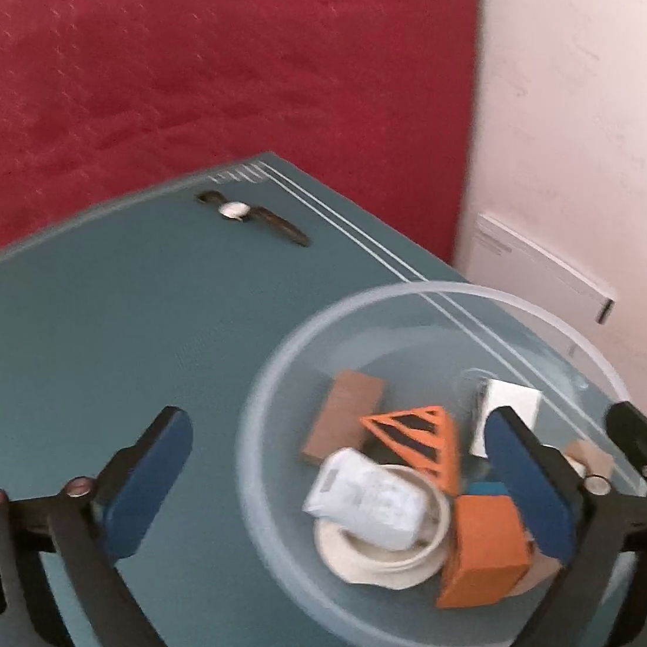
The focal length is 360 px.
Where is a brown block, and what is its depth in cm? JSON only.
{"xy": [344, 414], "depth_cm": 19.0}
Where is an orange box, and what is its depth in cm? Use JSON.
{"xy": [486, 549], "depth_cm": 11.6}
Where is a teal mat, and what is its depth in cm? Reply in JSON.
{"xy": [43, 361], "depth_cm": 22.0}
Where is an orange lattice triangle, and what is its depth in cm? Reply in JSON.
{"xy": [427, 438], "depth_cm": 15.4}
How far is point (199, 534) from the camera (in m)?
0.15
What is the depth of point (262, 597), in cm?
12.7
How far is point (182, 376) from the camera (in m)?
0.22
